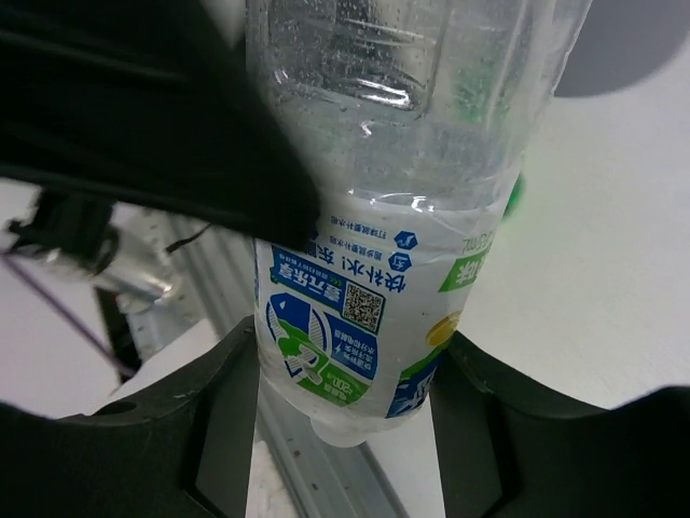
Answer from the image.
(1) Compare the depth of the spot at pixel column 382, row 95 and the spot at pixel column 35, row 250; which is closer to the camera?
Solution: spot at pixel column 382, row 95
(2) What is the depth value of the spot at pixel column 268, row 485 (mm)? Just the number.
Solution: 366
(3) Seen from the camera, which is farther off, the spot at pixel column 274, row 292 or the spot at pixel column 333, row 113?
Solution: spot at pixel column 274, row 292
